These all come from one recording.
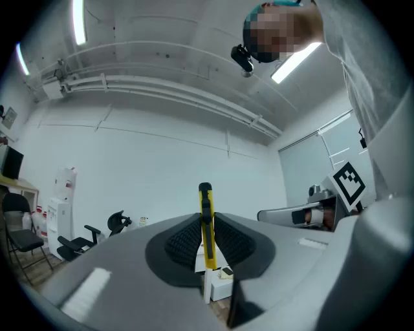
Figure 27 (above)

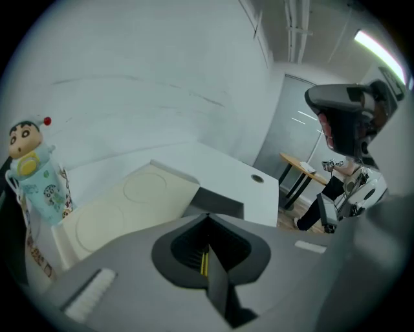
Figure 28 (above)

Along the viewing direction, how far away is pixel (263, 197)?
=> 0.32 m
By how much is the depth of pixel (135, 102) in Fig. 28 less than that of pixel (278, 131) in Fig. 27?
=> 1.77 m
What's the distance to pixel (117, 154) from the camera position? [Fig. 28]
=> 0.34 m
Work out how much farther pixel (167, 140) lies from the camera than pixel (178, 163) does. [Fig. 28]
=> 0.13 m
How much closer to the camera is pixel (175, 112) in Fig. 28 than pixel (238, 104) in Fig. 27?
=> 1.87 m
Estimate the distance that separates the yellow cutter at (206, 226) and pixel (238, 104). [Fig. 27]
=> 2.95 m
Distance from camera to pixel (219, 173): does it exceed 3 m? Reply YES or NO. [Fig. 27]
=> NO
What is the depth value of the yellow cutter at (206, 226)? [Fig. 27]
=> 0.10 m
